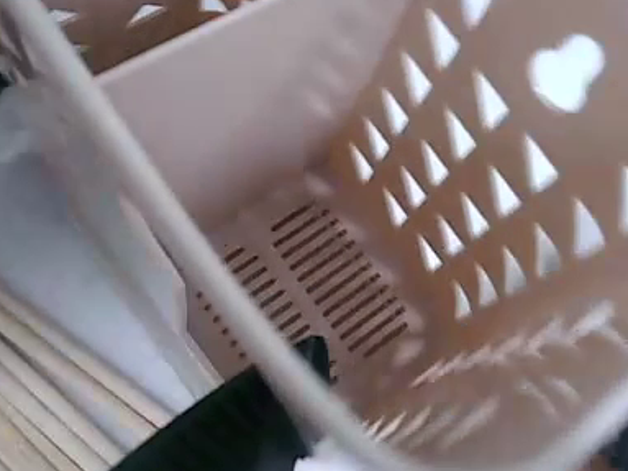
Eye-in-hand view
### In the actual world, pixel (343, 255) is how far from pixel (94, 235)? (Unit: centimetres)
roughly 7.6 cm

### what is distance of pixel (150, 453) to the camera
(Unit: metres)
Its depth is about 0.100 m.

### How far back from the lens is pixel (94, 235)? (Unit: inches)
Roughly 9.1 in from the viewpoint.

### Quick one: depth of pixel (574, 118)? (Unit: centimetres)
About 15.2 cm from the camera.

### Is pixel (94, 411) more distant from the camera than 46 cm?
no

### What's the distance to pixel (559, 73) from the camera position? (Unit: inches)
11.5 in.

